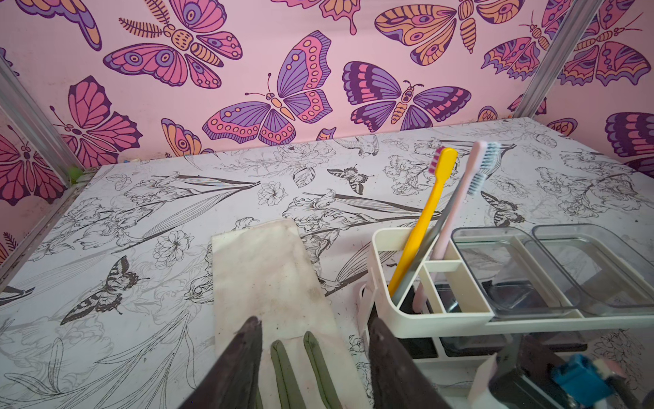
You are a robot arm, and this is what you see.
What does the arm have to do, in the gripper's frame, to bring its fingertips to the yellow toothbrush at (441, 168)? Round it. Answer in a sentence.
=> Using the gripper's own axes, the move from the fingertips to the yellow toothbrush at (441, 168) is 4in to the right, 1in up and 4in forward.
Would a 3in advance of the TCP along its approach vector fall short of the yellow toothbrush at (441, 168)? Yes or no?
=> yes
